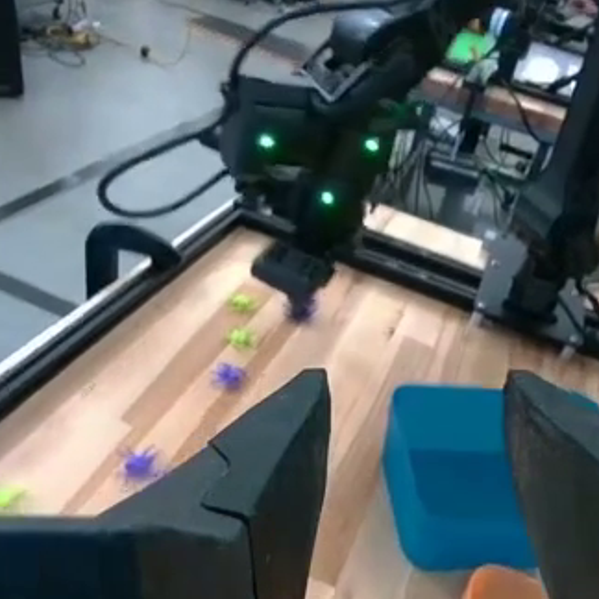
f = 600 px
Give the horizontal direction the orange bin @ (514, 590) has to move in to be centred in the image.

left

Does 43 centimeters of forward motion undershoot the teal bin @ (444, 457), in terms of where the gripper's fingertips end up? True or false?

false

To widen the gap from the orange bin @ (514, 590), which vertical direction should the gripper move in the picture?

up

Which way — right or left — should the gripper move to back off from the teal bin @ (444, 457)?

left

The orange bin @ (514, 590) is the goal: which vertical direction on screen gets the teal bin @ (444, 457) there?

down

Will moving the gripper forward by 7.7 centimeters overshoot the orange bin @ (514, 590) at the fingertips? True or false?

false

